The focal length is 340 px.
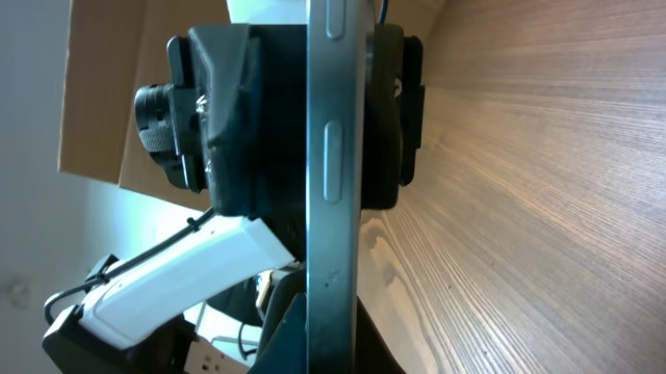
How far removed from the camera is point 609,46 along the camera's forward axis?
14.53 inches

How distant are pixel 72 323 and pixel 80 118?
72.0cm

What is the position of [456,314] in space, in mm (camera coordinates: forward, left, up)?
(463, -174, -177)

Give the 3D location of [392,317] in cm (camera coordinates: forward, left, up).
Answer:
(60.3, -11.3, -23.6)

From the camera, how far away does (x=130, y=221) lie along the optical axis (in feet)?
7.863

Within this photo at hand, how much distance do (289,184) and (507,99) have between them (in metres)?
0.475

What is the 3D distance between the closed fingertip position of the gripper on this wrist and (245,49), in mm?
85

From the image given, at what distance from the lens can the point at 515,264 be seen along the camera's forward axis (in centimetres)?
39.8

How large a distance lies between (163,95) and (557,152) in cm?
41.1

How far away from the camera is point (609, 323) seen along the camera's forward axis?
293 mm

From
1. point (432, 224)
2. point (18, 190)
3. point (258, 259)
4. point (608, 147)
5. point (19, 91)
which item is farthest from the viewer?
point (18, 190)

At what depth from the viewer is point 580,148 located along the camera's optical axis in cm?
36.5

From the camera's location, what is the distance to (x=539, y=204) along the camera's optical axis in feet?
1.282

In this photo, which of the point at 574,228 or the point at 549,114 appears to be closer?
the point at 574,228

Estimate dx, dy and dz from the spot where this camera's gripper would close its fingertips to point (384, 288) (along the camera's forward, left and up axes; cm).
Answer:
(56.4, -10.7, -16.5)

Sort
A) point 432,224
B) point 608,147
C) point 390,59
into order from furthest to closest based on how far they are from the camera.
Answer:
1. point 432,224
2. point 608,147
3. point 390,59

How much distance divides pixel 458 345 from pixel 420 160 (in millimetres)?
348

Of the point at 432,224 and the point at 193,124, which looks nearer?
the point at 193,124

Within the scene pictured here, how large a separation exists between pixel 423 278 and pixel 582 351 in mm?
260

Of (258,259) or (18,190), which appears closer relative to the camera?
(258,259)

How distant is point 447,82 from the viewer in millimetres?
662

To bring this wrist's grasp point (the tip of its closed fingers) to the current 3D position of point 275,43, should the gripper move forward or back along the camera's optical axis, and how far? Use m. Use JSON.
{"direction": "forward", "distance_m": 0.022}

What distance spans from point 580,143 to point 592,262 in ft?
0.429

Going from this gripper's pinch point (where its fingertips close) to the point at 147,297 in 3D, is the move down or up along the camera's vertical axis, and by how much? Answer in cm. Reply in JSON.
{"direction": "down", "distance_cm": 5.3}

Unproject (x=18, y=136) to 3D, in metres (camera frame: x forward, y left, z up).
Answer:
(2.162, 2.014, 0.320)

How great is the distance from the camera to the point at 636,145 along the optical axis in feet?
1.031

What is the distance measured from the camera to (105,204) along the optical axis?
7.671 ft
